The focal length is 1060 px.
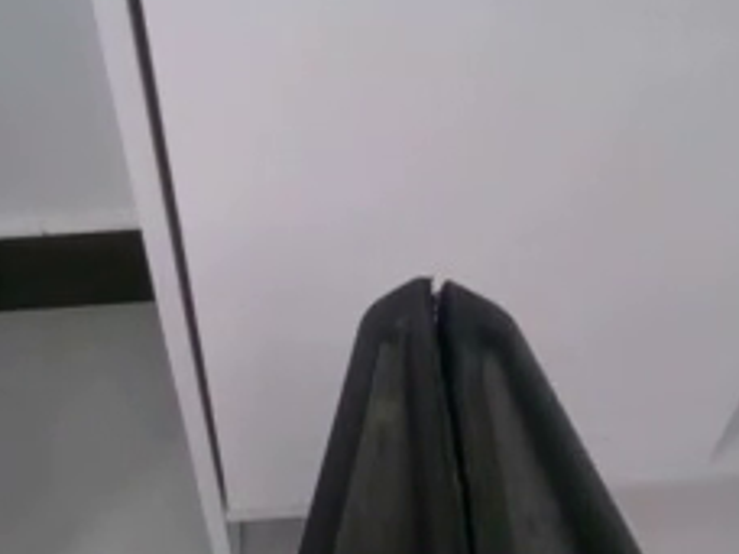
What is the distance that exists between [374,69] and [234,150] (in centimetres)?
5.6

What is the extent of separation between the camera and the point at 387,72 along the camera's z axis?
1.138 ft

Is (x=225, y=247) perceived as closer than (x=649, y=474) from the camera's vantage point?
Yes

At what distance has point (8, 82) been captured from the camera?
687mm

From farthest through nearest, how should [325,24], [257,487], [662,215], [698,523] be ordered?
[698,523], [257,487], [662,215], [325,24]

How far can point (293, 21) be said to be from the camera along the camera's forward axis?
0.33m

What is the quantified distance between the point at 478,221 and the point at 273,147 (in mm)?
86

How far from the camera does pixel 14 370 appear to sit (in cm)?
78.9

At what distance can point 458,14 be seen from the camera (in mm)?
335

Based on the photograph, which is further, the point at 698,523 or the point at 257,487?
the point at 698,523

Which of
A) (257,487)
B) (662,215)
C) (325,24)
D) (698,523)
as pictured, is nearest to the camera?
(325,24)

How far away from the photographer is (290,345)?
447mm

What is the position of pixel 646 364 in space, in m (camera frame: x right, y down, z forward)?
(0.127, 0.041, 0.485)

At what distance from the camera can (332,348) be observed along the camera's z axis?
1.477 feet

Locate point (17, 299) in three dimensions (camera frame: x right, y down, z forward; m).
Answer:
(-0.272, 0.018, 0.815)

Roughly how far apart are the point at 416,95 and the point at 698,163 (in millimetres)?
113

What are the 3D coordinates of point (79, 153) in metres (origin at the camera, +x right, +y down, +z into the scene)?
(-0.199, -0.084, 0.733)

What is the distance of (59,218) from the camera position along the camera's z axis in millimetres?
768

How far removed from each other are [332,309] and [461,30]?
0.14 metres

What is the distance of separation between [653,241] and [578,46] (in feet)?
0.34

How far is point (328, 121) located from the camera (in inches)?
14.14

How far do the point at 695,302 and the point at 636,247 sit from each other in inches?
2.01
